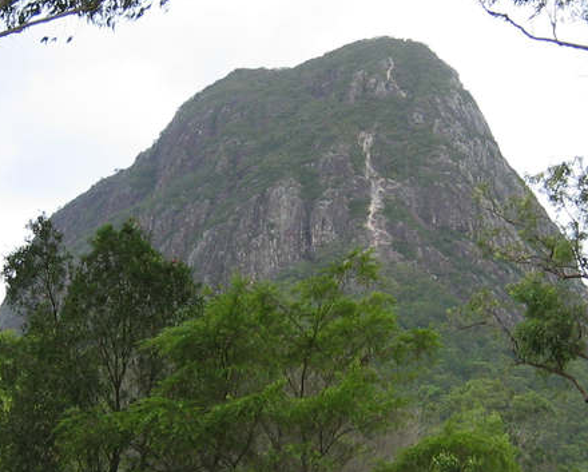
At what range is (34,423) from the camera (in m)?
12.0

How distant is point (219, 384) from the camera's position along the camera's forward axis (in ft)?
36.2

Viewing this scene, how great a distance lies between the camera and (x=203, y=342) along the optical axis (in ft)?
36.0

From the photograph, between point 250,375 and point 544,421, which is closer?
point 250,375

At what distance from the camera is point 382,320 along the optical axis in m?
11.2

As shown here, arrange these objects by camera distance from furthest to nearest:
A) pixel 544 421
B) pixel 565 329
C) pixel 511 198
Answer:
1. pixel 544 421
2. pixel 511 198
3. pixel 565 329

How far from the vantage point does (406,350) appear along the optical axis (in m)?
11.5

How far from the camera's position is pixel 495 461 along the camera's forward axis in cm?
1211

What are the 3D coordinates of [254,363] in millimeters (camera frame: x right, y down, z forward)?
(-427, 1368, 11131)

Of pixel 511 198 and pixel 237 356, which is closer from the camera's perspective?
pixel 237 356

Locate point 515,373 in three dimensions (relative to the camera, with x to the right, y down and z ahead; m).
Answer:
(10.19, 6.38, 48.54)

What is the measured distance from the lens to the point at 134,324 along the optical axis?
12.6 meters

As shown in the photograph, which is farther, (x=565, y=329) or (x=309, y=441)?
(x=565, y=329)

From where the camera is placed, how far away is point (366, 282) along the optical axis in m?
11.9

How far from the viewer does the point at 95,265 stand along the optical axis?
501 inches

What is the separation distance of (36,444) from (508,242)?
8.01 metres

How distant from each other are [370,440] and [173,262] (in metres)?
3.37

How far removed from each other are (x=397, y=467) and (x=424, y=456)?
33 cm

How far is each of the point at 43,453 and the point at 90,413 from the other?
0.75 metres

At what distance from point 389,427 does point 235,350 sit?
6.16 ft

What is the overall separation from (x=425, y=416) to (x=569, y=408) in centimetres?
2926

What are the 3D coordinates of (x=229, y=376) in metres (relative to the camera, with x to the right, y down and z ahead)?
(-0.69, 1.49, 10.97)

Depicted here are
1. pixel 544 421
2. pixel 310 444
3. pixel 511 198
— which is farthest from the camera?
pixel 544 421
